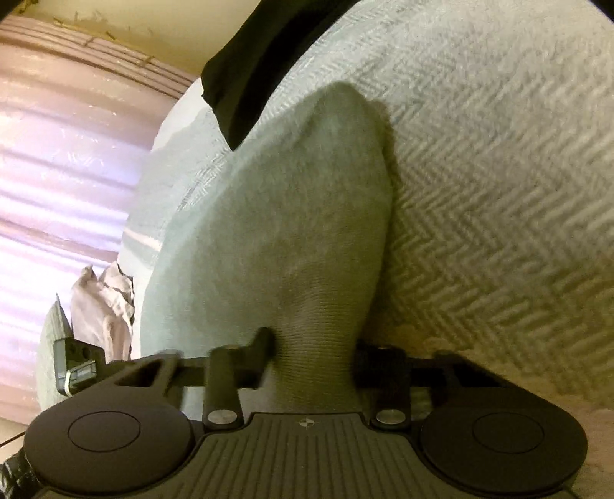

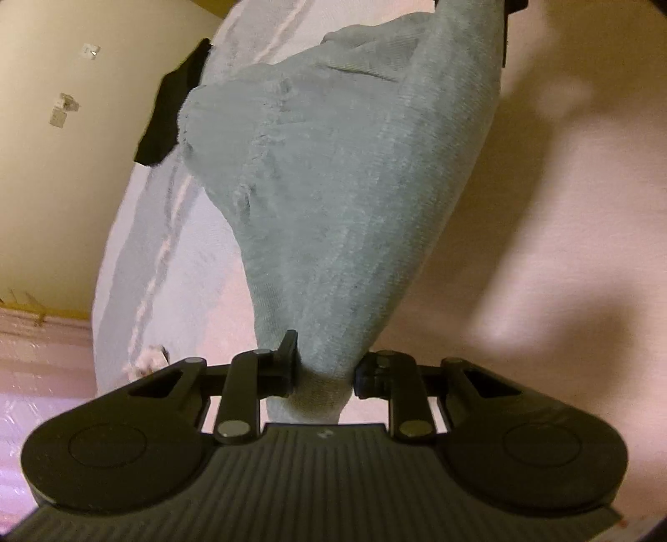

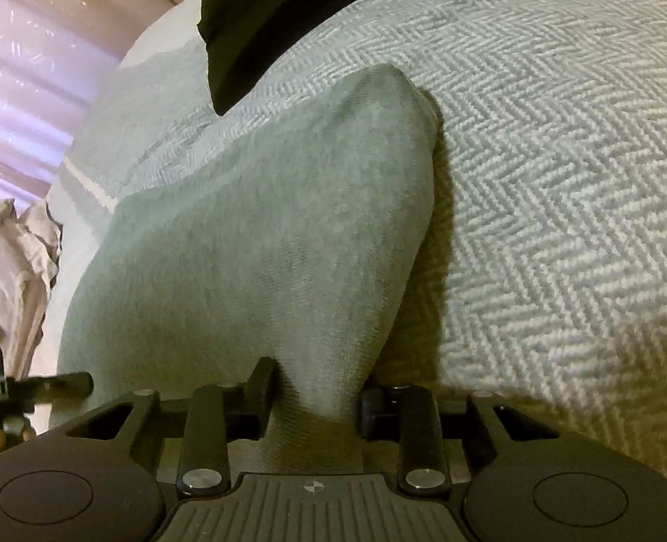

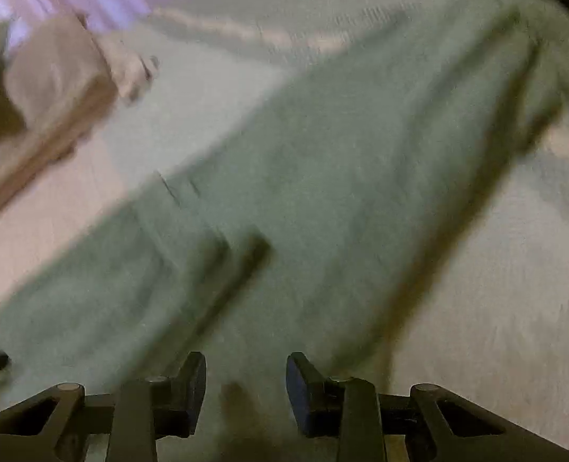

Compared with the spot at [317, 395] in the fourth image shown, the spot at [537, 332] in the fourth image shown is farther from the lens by 6.2 centimetres.
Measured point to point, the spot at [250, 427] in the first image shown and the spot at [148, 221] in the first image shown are 84.7 centimetres apart.
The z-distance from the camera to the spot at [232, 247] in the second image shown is 37.7 centimetres.
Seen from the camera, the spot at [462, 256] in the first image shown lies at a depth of 12.6 centimetres.
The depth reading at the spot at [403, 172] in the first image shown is 16.1 centimetres.
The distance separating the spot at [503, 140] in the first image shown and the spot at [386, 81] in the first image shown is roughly 11.8 centimetres.
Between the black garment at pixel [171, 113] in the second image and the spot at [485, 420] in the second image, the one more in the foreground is the spot at [485, 420] in the second image.
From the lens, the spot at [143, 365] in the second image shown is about 48.8 centimetres away.
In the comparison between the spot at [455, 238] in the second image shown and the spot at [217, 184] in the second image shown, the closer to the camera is the spot at [455, 238] in the second image shown.
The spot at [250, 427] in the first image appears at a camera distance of 5.7 centimetres.
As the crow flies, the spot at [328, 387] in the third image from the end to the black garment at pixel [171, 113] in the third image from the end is 80.9 centimetres.
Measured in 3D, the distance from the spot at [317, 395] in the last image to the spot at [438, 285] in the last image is 12.2 centimetres.
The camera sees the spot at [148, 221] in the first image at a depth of 76.5 centimetres.
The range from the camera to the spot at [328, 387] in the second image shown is 11.8 centimetres.
